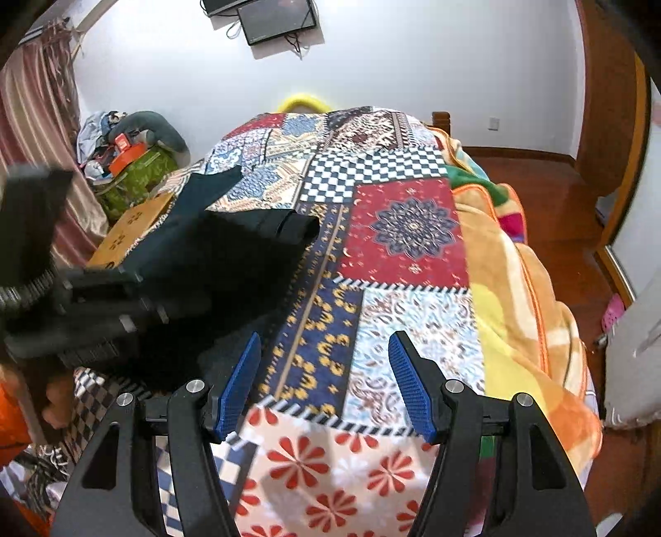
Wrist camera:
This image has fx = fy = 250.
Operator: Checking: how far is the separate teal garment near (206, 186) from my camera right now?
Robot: 592mm
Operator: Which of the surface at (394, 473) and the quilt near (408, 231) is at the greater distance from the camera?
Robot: the quilt near (408, 231)
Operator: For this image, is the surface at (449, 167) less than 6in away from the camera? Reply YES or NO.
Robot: NO
